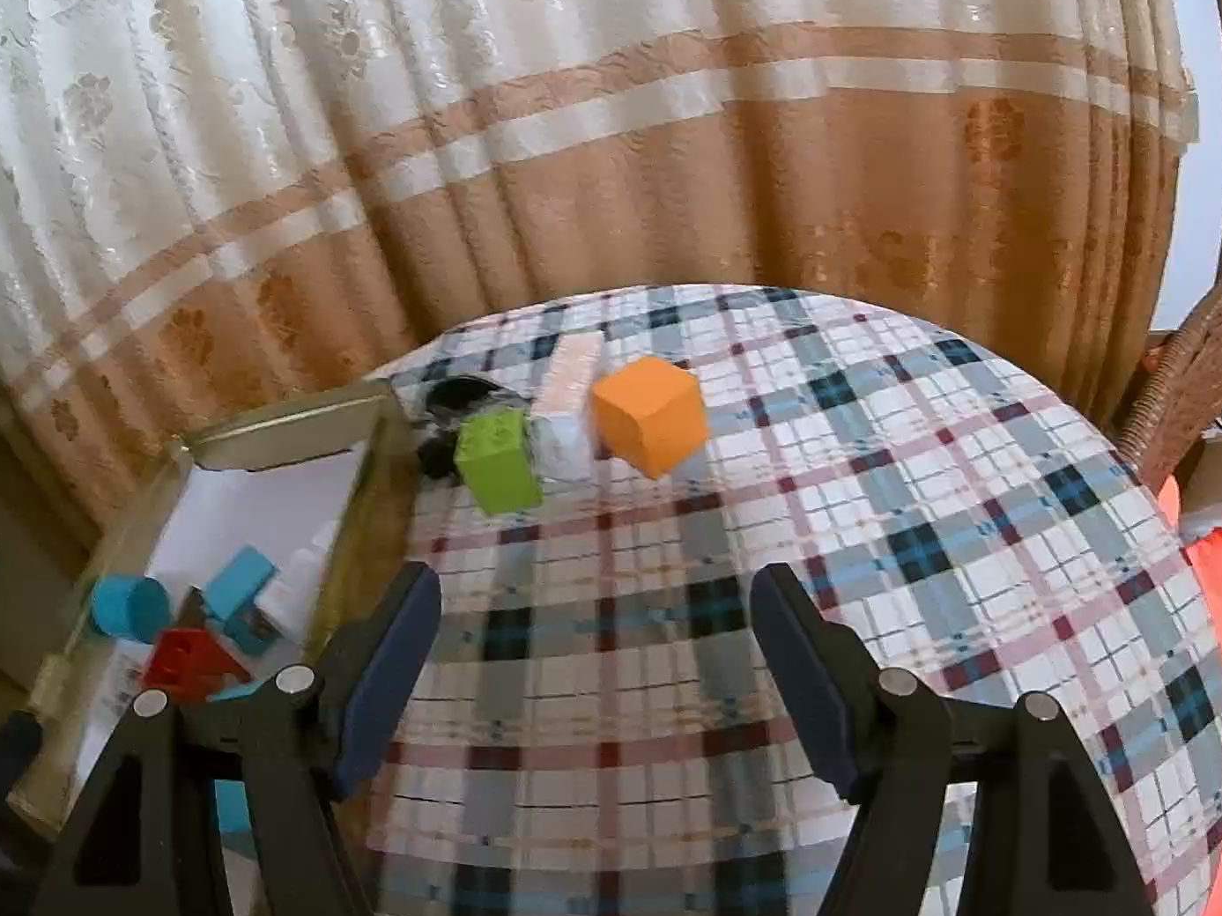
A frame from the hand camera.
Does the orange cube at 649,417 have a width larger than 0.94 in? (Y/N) Y
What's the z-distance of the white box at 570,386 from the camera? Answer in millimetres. 259
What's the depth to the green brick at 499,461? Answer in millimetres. 242
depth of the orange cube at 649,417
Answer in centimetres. 23.3
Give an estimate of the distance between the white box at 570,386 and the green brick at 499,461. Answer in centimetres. 5.0
